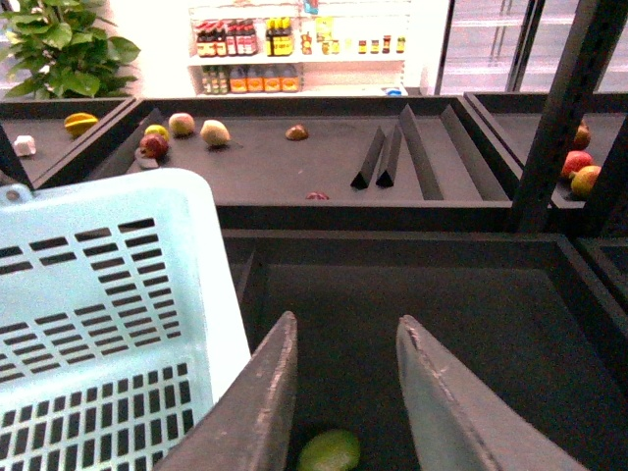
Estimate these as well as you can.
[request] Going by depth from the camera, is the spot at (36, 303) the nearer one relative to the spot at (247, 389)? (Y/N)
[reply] N
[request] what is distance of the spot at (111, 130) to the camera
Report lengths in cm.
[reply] The depth of the spot at (111, 130) is 121.2 centimeters.
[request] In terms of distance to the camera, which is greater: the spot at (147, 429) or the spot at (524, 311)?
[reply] Of the spot at (147, 429) and the spot at (524, 311), the one sitting further away is the spot at (524, 311).
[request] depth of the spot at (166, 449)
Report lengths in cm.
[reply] From the lens, the spot at (166, 449) is about 32.8 centimeters away.
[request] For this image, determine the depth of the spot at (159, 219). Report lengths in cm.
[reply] From the lens, the spot at (159, 219) is about 29.6 centimeters away.
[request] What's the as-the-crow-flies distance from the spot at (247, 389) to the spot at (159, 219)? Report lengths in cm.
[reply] The distance separating the spot at (247, 389) and the spot at (159, 219) is roughly 25.3 centimeters.
